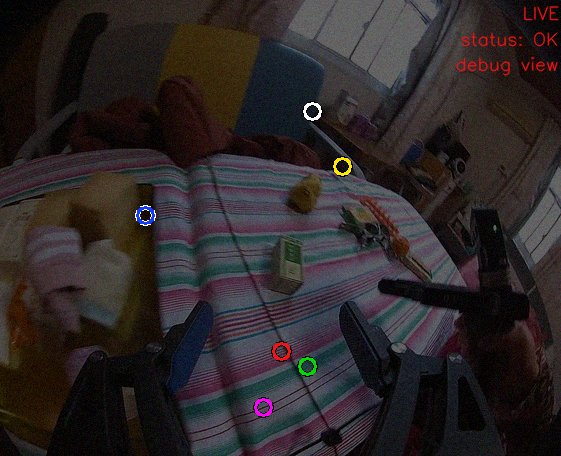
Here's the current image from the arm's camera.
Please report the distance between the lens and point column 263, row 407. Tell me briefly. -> That's 15.5 centimetres.
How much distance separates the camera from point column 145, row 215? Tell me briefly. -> I'd estimate 23.3 centimetres.
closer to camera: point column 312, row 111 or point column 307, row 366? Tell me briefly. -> Point column 307, row 366 is in front.
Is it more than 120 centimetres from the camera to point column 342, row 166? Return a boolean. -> False
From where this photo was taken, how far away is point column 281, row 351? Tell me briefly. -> 20.3 centimetres from the camera.
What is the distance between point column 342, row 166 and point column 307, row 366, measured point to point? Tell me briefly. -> Roughly 79.4 centimetres in a straight line.
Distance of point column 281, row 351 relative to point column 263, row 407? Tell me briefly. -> Looks like 6.3 centimetres.
